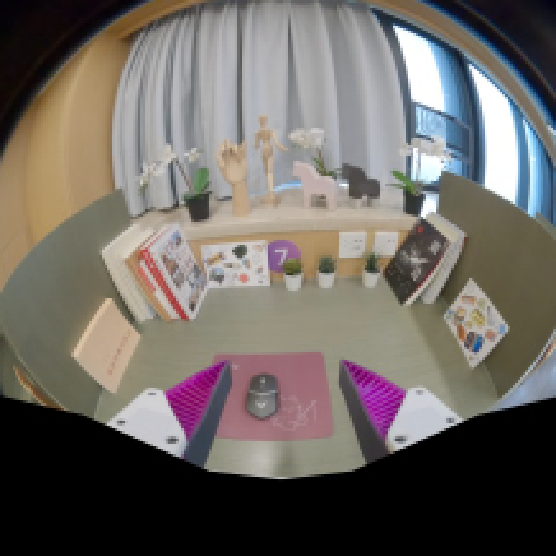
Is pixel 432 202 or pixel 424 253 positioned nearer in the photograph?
pixel 424 253

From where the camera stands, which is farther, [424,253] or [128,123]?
[128,123]

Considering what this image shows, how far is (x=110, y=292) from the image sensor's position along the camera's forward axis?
512 millimetres

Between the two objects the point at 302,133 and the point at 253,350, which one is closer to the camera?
the point at 253,350

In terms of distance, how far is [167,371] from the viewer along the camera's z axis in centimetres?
47.1

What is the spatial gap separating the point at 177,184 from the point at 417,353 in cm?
107.3

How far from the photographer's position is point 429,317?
0.541m

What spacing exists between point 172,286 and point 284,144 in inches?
29.38

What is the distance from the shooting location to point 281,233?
0.664m

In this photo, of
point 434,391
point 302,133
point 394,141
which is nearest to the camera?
point 434,391

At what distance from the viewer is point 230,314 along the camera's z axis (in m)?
0.633

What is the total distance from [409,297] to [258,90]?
3.209ft

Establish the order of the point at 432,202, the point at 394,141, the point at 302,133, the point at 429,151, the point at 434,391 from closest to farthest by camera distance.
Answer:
1. the point at 434,391
2. the point at 429,151
3. the point at 302,133
4. the point at 394,141
5. the point at 432,202

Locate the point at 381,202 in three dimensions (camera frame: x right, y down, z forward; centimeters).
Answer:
(39.9, -29.2, 76.5)

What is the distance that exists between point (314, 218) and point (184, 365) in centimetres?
54.3

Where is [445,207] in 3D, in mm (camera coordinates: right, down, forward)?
(533, -224, 535)

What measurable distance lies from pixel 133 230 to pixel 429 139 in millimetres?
1515

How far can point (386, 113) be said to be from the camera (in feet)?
2.338

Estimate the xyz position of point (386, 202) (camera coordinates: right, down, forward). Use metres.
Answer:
(0.420, -0.292, 0.760)

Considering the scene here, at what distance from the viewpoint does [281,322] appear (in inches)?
23.37

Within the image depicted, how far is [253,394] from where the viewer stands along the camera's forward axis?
0.389 m

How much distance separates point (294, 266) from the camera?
684 mm

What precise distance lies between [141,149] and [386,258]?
117.7 centimetres
